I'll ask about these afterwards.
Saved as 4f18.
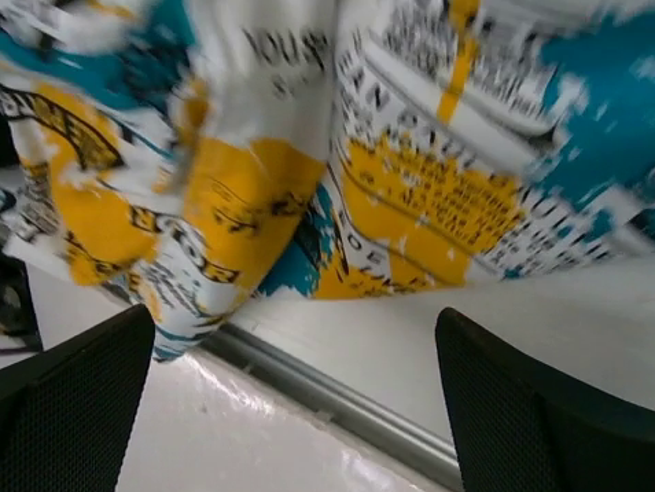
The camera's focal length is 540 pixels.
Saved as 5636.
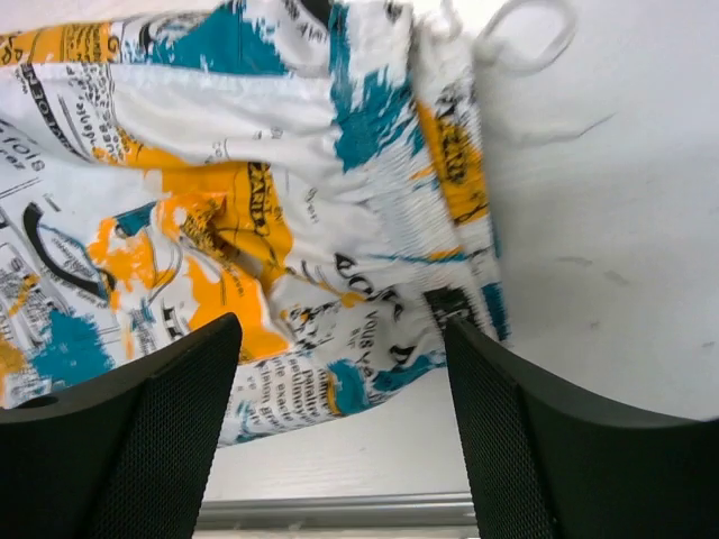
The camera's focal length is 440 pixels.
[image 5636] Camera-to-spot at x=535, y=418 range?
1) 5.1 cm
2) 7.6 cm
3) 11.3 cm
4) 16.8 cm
2
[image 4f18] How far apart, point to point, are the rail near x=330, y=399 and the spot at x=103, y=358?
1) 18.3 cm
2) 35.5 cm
1
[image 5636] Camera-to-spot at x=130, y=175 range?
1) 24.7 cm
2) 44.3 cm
1
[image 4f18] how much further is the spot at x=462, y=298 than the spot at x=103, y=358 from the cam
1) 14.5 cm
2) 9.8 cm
2
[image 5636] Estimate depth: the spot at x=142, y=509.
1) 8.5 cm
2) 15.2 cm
1
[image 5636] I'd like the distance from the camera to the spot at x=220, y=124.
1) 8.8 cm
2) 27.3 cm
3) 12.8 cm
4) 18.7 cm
4
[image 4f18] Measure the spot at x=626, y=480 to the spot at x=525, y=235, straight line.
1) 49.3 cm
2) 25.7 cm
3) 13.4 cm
3
